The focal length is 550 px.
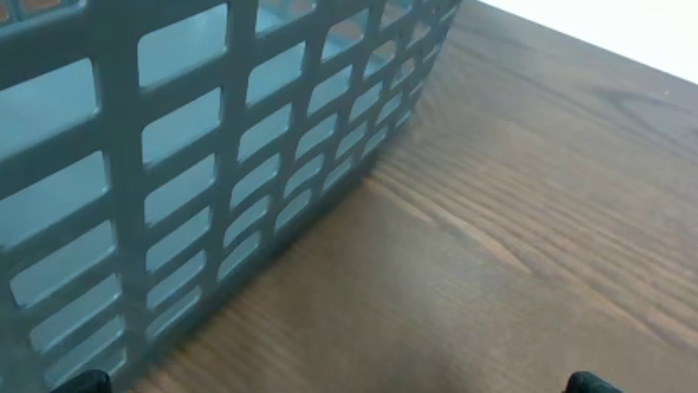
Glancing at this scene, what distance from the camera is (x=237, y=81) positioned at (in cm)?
14.2

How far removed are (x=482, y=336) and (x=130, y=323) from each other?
0.177m

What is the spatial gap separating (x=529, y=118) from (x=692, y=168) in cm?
12.8

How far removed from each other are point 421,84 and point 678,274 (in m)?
0.197

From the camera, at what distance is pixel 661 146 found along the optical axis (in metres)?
0.439

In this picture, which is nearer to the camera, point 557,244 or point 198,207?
point 198,207

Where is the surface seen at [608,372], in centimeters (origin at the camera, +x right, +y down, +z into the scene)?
(13.1, 8.9, 27.6)

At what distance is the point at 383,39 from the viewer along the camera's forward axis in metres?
0.212

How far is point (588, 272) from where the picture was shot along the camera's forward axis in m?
0.324

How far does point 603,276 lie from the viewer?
32.5cm

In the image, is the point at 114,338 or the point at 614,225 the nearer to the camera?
the point at 114,338

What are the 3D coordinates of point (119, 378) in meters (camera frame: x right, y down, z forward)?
(-0.087, 0.069, 0.202)

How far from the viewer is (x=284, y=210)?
0.797 feet

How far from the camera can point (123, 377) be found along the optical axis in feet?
0.662

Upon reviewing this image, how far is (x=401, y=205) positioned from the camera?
1.109 feet

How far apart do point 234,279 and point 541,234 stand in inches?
7.72

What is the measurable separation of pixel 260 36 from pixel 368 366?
0.557 ft

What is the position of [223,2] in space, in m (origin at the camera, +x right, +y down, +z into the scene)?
(-0.028, -0.043, 0.121)

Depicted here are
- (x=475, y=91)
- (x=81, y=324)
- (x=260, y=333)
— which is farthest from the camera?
(x=475, y=91)

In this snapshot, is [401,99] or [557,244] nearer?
[401,99]

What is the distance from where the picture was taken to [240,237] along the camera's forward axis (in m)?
0.210

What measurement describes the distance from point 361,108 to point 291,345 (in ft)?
0.377

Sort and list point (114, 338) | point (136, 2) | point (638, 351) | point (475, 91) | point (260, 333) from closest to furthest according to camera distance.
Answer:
point (136, 2)
point (114, 338)
point (260, 333)
point (638, 351)
point (475, 91)
